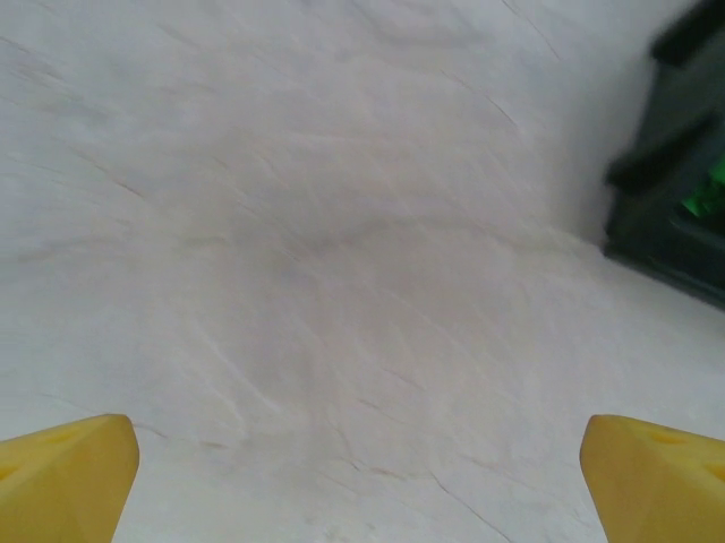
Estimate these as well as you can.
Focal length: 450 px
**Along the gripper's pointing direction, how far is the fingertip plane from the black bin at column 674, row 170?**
0.108m

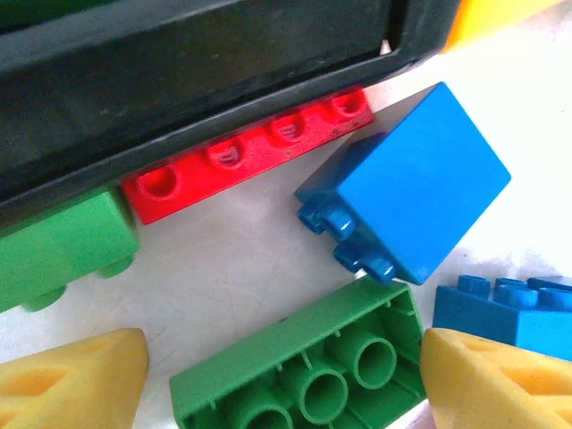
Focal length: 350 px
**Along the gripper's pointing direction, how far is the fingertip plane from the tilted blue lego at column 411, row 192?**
0.007m

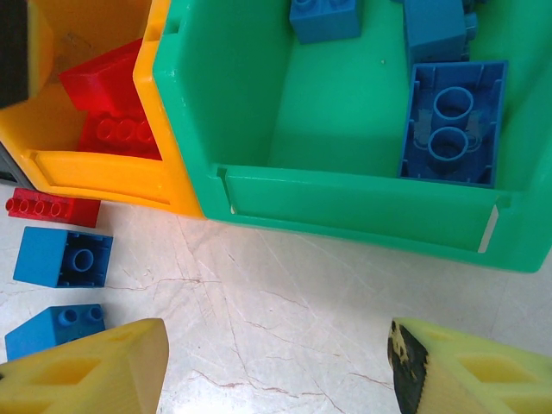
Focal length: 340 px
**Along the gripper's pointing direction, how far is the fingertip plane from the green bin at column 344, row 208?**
0.038m

